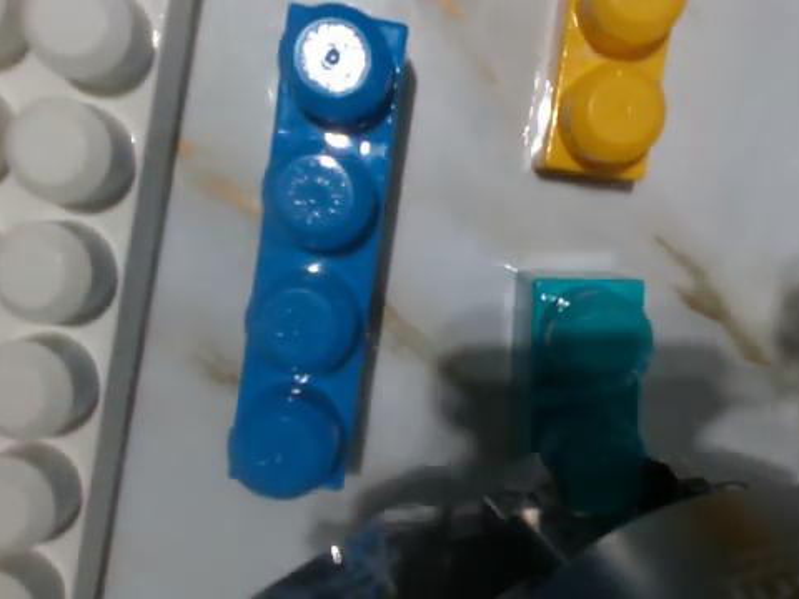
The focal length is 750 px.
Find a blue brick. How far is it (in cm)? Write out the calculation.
Pixel: (342, 52)
Edges: (260, 245), (379, 260)
Apparent size = sqrt((379 - 260)**2 + (260 - 245)**2) = 120 px
True size ~ 3.2 cm
Depth = focal length * true size / apparent size = 750 * 3.2 / 120 = 20.0 cm
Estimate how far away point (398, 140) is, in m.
0.241
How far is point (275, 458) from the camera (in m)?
0.197
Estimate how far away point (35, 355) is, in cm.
21.0
